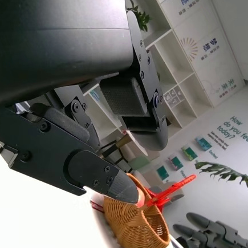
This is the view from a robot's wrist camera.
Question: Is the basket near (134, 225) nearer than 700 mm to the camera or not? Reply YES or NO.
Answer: YES

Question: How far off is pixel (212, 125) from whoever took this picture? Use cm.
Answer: around 380.1 cm

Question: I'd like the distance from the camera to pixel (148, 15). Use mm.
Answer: around 3647 mm

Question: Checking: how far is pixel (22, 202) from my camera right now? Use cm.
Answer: around 32.5 cm

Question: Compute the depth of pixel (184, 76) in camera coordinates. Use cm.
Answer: around 401.4 cm

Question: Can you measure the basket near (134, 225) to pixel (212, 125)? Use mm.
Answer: around 3683 mm

